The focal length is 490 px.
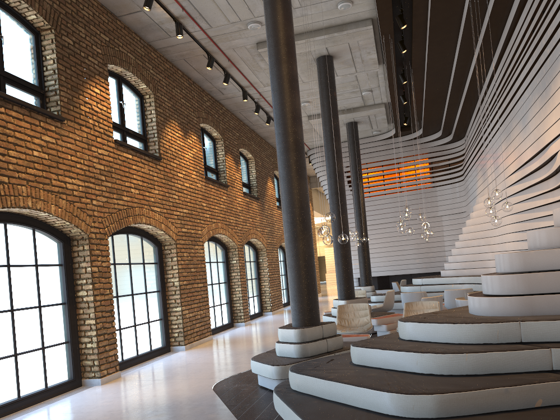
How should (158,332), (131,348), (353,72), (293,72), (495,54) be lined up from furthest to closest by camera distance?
(353,72), (495,54), (158,332), (131,348), (293,72)

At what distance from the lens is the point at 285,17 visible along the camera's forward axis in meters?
6.71

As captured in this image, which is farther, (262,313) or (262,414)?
(262,313)

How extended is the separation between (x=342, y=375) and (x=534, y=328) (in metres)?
1.51

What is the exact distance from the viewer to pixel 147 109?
1004 centimetres

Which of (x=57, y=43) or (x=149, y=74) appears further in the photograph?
(x=149, y=74)

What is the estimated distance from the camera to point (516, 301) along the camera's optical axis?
158 inches

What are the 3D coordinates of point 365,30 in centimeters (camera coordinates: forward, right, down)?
(1015, 168, -350)

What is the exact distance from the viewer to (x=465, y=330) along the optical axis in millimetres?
3872

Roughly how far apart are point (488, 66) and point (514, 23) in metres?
2.38

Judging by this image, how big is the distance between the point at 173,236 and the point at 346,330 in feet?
13.2

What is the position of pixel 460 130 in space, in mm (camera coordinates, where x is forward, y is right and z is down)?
(16195, 5767, -2520)

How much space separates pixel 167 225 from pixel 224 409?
207 inches

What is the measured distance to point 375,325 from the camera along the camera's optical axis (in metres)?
9.41

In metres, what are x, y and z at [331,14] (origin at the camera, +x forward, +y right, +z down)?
(9.68, 0.97, -3.63)

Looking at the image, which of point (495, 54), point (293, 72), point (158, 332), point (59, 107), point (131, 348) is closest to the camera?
point (293, 72)

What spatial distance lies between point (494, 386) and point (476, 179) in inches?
453

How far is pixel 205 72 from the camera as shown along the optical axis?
11725 mm

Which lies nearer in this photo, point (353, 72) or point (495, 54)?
point (495, 54)

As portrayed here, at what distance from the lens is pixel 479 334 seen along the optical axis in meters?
3.81

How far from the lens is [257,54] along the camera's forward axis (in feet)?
36.2

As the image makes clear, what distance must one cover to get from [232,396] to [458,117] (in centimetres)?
1175

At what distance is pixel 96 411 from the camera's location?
5.56 meters
